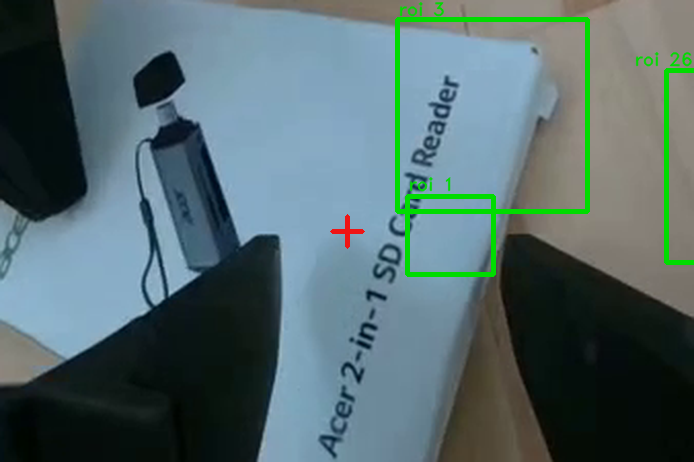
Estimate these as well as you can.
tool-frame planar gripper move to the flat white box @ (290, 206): 1.9 cm to the left; 0.2 cm up
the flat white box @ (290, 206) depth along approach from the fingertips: 1.9 cm
